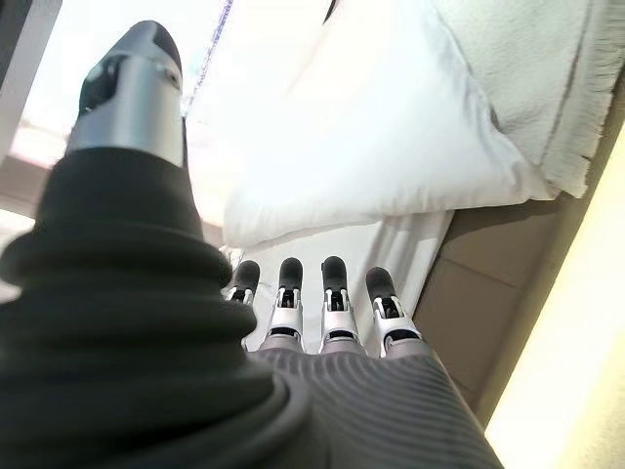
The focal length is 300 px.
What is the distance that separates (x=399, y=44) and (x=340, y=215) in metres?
0.385

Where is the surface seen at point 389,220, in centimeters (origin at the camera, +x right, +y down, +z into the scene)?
(19.8, 0.8, 62.0)

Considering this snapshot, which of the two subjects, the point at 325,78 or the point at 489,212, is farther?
the point at 325,78

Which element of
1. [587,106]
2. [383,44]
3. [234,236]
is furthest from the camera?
[234,236]

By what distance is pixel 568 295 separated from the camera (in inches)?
20.03

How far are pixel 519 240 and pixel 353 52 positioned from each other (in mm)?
612

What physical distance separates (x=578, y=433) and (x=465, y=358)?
20.2 centimetres

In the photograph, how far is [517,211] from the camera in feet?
1.775

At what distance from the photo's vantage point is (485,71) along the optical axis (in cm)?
56.5

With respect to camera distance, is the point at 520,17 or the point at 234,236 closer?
the point at 520,17

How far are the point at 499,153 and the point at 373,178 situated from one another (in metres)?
0.210

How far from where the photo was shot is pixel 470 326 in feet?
1.772

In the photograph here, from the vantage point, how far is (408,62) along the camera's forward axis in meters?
0.634

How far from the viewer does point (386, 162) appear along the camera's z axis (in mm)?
614

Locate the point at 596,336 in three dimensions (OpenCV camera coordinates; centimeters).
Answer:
(51.3, 20.2, 52.7)

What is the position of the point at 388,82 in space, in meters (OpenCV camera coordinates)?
(0.207, -0.286, 0.663)

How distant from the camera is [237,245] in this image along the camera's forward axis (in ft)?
4.103

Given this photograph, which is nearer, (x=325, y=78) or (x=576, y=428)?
(x=576, y=428)

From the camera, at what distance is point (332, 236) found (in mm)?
744

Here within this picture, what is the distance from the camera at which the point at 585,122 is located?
0.493m

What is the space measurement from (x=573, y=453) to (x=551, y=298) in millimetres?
251

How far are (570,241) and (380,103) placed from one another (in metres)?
0.413

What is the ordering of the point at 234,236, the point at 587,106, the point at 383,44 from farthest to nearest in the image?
the point at 234,236 → the point at 383,44 → the point at 587,106
